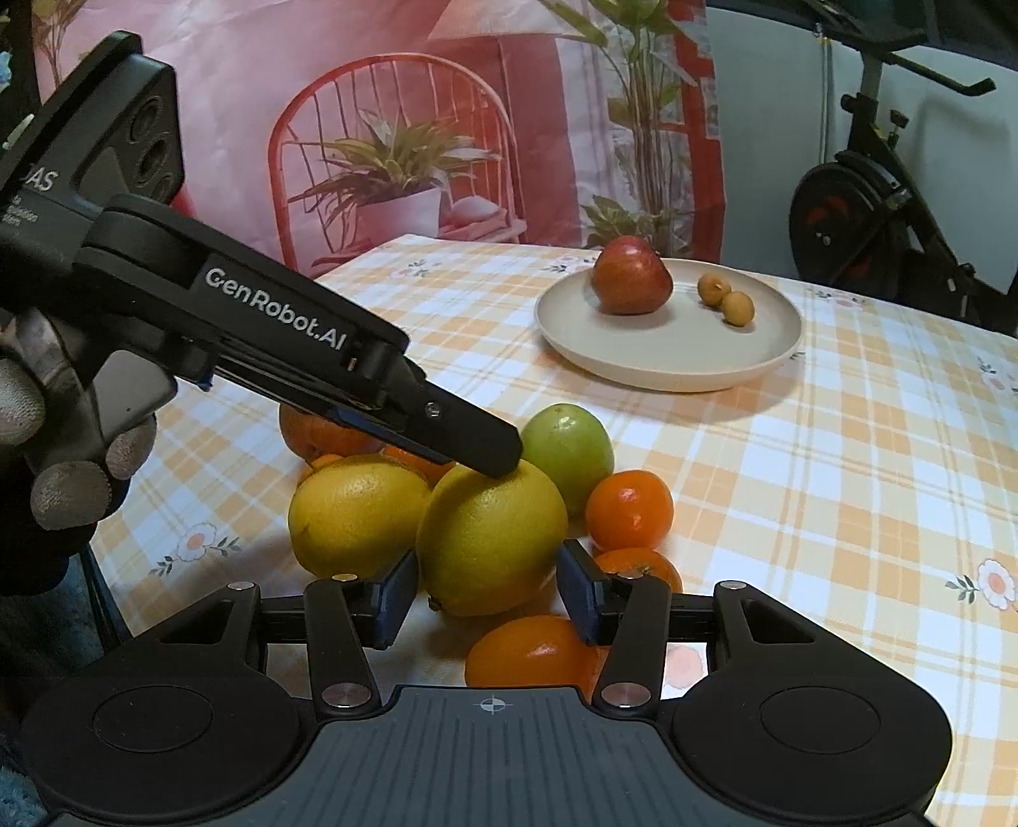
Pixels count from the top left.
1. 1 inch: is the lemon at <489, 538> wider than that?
yes
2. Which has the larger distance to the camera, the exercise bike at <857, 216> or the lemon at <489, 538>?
the exercise bike
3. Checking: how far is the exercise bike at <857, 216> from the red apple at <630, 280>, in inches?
43.9 inches
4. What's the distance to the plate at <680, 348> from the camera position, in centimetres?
30.5 centimetres
